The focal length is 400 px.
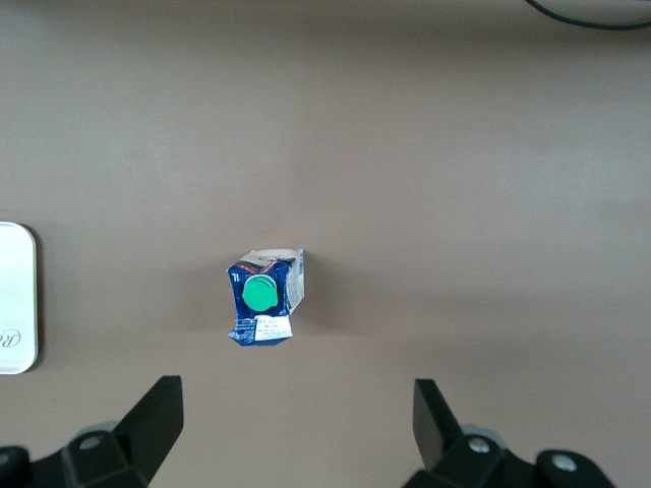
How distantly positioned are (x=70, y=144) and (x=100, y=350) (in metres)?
0.30

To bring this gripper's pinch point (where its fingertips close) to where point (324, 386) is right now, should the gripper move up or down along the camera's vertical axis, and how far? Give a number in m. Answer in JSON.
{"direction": "down", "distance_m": 0.147}

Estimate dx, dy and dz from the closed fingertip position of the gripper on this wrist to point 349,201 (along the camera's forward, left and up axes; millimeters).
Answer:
(390, -41, 121)

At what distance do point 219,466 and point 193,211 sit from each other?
0.38 meters

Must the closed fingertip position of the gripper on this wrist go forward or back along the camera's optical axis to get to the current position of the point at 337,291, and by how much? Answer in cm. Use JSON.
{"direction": "forward", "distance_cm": 40.1}

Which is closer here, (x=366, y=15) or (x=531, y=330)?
(x=366, y=15)

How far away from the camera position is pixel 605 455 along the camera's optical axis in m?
0.59

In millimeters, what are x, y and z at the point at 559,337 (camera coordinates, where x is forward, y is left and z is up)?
(571, -339, -134)

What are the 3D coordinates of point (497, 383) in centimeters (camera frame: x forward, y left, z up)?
(57.6, -25.0, -20.4)

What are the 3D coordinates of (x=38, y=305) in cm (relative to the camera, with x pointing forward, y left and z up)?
(56.4, 42.0, -8.7)

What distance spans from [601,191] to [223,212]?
538 millimetres

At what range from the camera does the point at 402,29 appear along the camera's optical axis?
535mm

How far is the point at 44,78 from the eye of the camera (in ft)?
1.77

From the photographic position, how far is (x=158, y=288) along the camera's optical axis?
56.3cm

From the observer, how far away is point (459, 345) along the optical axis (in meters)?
0.57

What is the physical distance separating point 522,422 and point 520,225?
294 millimetres

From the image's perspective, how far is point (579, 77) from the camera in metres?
0.54

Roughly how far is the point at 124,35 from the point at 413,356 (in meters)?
0.60

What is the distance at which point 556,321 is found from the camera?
56.9 centimetres

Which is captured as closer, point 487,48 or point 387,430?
point 487,48

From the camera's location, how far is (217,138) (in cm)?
54.6

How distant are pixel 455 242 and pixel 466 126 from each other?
0.533 feet

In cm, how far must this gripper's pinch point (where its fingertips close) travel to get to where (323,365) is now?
42.5

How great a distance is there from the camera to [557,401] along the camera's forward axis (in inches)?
22.77
